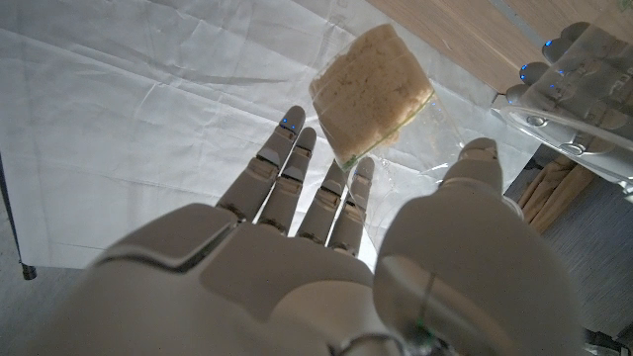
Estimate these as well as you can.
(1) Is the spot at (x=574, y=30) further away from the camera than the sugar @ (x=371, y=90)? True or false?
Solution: True.
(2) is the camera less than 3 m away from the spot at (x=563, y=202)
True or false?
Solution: True.
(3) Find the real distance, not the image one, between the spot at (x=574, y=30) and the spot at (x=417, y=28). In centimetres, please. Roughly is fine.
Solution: Around 45 cm, point to point.
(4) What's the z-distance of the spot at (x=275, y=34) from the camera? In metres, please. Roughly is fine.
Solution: About 0.50 m.
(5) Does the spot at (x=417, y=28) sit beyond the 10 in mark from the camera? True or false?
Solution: True.
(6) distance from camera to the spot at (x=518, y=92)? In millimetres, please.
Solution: Its depth is about 167 mm.
